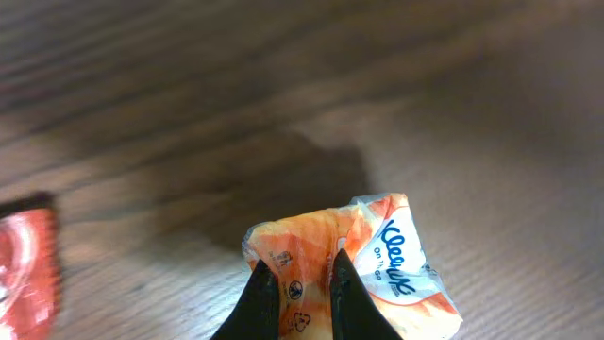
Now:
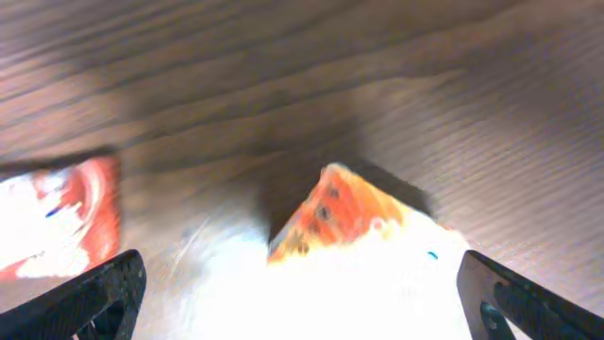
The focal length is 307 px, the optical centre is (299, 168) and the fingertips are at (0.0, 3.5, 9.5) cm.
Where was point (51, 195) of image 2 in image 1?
out of view
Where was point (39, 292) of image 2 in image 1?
out of view
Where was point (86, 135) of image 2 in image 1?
[20, 180]
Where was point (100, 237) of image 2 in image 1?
[31, 304]
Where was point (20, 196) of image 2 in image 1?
out of view
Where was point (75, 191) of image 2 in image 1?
[1, 252]
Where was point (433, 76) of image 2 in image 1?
[395, 101]
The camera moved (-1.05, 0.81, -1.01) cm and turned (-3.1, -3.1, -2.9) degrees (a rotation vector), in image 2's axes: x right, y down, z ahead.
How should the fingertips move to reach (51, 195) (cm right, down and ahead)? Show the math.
Match in image 1: out of view, so can't triangulate
Estimated depth ≈ 13.3 cm
Right of the camera ≈ -10.9 cm
Down from the camera ≈ 1.2 cm
From the fingertips = (right, down, depth) - fingertips = (-10.9, 1.2, 13.3) - (0.0, 3.5, 9.5) = (-10.9, -2.3, 3.8) cm
Between the fingers? no
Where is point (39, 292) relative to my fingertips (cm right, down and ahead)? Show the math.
Match in image 1: out of view, so can't triangulate
Estimated depth ≈ 14.1 cm
Right of the camera ≈ -12.1 cm
Down from the camera ≈ 5.7 cm
From the fingertips = (right, down, depth) - fingertips = (-12.1, 5.7, 14.1) - (0.0, 3.5, 9.5) = (-12.1, 2.2, 4.6) cm
Between the fingers? no
